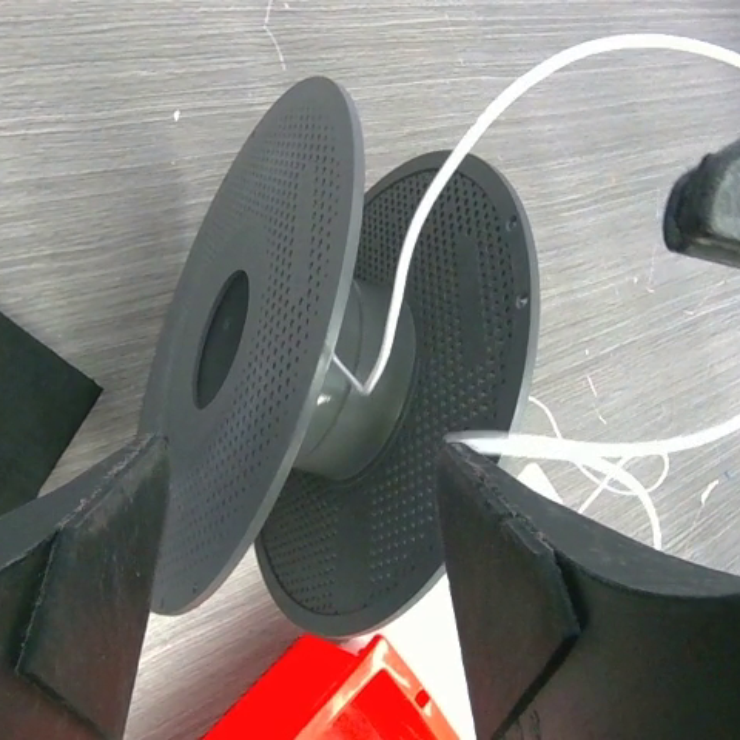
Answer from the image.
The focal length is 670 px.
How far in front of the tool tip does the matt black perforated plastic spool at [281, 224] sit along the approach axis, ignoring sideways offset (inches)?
3.2
